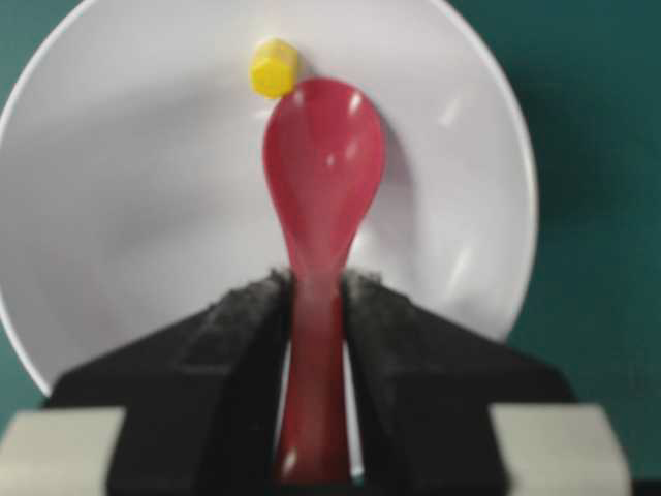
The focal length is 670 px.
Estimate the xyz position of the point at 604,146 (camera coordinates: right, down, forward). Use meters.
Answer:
(0.099, -0.040, 0.239)

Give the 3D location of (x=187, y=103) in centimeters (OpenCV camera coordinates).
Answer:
(-4.7, -5.2, 22.8)

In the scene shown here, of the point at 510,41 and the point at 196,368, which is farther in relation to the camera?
the point at 510,41

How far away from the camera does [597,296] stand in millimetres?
236

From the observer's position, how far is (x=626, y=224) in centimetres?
23.6

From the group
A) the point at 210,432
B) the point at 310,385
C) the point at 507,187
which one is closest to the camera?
the point at 210,432

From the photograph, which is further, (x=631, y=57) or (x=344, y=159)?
(x=631, y=57)

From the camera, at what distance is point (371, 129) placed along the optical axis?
0.206 m

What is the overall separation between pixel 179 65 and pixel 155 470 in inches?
6.60

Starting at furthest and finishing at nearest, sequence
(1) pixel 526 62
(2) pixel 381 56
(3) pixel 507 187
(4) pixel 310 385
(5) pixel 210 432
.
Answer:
(1) pixel 526 62 > (2) pixel 381 56 > (3) pixel 507 187 > (4) pixel 310 385 > (5) pixel 210 432

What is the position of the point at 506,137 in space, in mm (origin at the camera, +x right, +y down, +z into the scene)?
(49, -32, 181)

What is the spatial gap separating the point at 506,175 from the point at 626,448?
11.6cm

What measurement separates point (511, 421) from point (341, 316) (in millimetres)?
69

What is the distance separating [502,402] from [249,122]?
17.4 cm

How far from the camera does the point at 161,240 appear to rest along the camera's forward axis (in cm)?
23.1

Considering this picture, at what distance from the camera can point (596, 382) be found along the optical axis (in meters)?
0.235

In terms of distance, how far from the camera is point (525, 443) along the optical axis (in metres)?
0.069

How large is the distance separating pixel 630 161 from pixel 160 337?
0.194 meters

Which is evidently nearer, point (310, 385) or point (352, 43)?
point (310, 385)

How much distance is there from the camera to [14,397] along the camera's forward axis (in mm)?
254

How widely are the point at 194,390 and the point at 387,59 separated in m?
0.153

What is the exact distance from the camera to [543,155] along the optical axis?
24.1 centimetres

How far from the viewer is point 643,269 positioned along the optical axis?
0.771ft
